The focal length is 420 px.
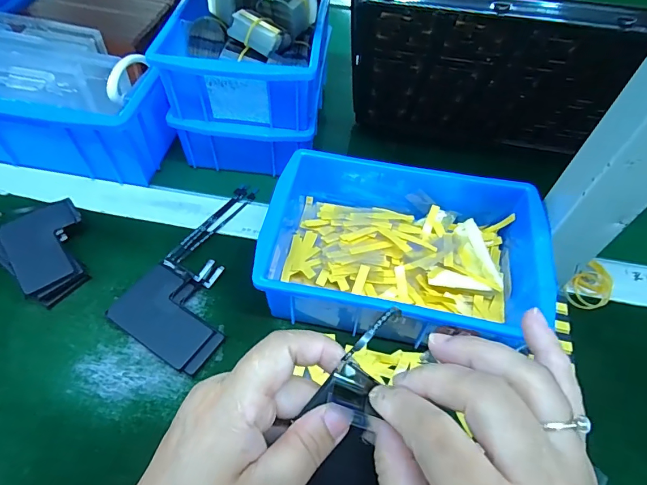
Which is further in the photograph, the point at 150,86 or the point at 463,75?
the point at 150,86

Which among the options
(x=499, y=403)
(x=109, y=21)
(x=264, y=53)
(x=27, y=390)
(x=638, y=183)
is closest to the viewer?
(x=499, y=403)

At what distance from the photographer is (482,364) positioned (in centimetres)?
17.0

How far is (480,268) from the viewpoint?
0.33m

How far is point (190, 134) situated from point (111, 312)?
0.18 meters

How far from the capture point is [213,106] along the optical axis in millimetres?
360

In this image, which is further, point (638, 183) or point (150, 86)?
point (150, 86)

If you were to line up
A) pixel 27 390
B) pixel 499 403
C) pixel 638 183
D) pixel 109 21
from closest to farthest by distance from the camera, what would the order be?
pixel 499 403, pixel 638 183, pixel 27 390, pixel 109 21

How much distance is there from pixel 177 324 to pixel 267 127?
0.598ft

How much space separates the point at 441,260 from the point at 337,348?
167 millimetres

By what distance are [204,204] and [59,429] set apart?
0.21 meters

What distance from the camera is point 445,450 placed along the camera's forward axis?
5.55 inches

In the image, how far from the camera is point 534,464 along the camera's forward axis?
138 mm

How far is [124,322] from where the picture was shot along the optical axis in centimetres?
30.9

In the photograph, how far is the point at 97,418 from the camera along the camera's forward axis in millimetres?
279

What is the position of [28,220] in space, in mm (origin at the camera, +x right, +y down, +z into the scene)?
(-242, -18, 344)

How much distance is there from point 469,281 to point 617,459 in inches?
5.86

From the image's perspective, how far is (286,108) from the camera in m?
0.35

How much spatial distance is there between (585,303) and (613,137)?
0.16m

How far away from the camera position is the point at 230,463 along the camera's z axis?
15.6 cm

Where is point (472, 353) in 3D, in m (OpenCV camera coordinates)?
(0.062, 0.046, 0.174)

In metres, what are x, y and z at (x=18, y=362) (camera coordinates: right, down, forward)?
(-0.216, 0.085, 0.297)

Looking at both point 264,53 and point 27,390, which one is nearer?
point 27,390
